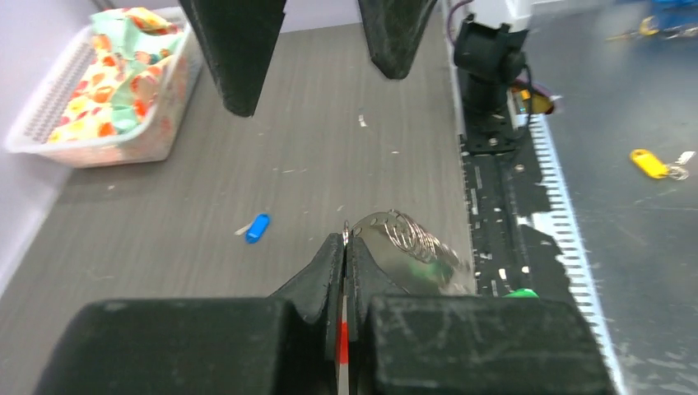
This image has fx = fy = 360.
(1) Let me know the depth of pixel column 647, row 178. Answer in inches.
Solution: 17.8 in.
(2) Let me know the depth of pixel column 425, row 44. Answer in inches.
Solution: 26.6 in.
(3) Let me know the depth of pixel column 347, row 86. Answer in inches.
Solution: 25.5 in.
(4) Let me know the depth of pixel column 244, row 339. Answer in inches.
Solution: 1.3 in.
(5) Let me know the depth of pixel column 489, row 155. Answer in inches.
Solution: 20.2 in.
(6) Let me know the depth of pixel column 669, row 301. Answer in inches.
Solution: 14.8 in.
